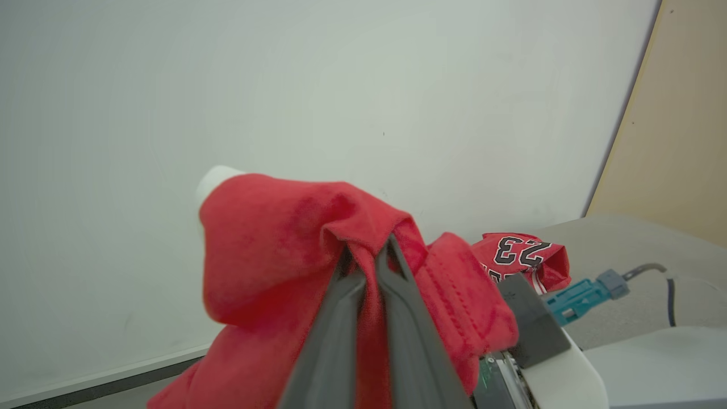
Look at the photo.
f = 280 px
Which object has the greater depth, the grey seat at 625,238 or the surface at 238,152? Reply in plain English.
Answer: The farther one is the grey seat at 625,238.
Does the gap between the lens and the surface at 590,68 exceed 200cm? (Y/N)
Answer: N
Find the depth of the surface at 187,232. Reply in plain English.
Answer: The camera is 57.1cm from the surface at 187,232.
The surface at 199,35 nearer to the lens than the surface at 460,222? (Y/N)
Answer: Y
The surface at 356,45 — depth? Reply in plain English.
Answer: It's 60.6cm away.
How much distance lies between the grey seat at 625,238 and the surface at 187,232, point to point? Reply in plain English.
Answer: Roughly 111.7cm in a straight line.
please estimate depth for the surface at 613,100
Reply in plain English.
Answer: Roughly 126.3cm.
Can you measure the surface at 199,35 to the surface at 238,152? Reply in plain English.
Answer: 21.2cm or so.
